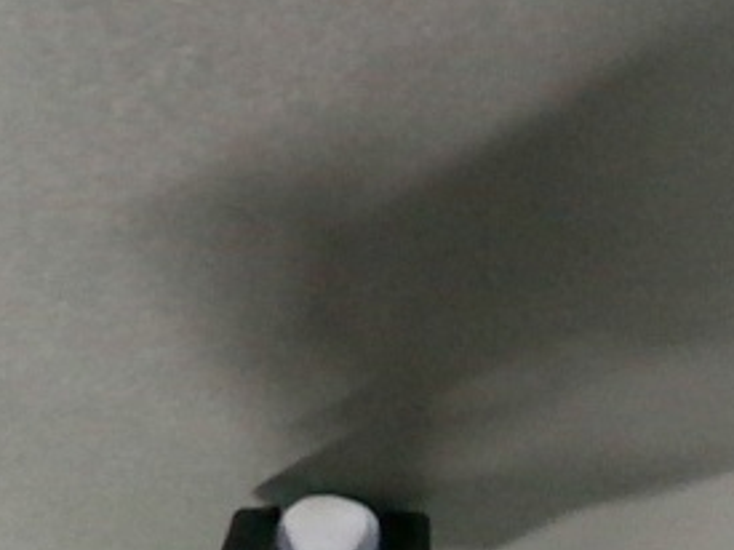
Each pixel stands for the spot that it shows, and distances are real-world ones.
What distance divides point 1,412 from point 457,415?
0.065 metres

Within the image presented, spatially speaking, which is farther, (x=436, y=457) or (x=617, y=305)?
(x=436, y=457)

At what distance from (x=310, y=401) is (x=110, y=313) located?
0.099ft

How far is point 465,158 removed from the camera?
0.358ft

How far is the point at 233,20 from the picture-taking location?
9.7cm

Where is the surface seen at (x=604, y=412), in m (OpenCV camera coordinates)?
(0.032, 0.019, 0.142)

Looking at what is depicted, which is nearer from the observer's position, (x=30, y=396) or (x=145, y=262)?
(x=145, y=262)

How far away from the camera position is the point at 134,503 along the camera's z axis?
0.540ft

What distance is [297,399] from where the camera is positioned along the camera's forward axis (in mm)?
142

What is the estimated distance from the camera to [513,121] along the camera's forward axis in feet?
0.345

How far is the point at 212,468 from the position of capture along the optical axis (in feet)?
0.513

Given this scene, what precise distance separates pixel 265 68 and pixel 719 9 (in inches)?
1.71

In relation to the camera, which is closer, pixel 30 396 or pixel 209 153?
pixel 209 153

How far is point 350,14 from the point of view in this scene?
9.6 cm

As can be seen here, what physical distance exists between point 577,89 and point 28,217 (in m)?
0.063

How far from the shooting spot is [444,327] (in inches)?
5.12

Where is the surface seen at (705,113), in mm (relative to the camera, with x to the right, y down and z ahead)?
(34, -16, 104)

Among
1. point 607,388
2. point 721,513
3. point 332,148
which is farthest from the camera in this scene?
point 721,513

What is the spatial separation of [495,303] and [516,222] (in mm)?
14

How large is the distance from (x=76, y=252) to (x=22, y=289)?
0.011 m

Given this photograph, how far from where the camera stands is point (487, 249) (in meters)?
0.120

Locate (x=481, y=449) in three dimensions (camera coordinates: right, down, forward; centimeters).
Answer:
(1.7, 2.5, 15.0)

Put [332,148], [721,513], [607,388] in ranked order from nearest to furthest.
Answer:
[332,148] → [607,388] → [721,513]
